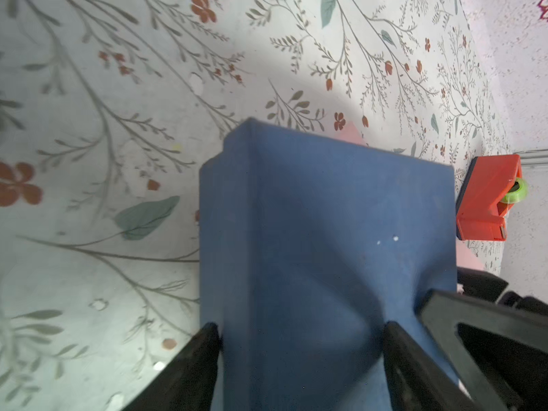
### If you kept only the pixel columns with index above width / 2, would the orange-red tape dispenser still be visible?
Yes

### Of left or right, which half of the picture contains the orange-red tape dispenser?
Right

